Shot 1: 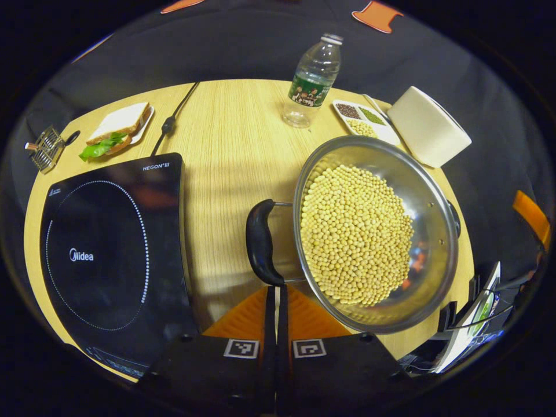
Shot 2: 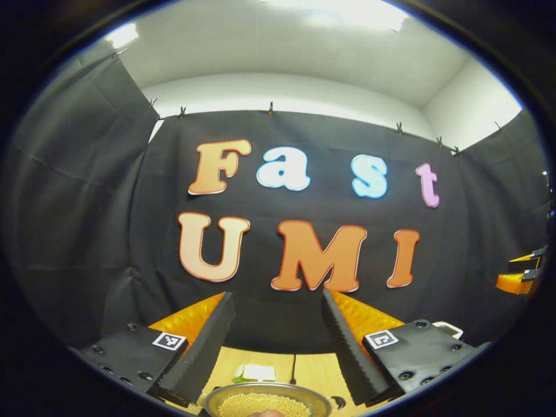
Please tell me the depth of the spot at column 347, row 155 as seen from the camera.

31.8 inches

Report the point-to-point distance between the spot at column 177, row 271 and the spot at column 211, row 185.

18.2 inches

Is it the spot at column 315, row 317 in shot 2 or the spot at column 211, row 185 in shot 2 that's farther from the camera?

the spot at column 211, row 185 in shot 2

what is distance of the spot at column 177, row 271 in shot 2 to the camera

26.6 inches

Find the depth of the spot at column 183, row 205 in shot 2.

29.1 inches

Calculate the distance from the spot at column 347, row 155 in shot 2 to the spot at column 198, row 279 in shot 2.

36.4 inches

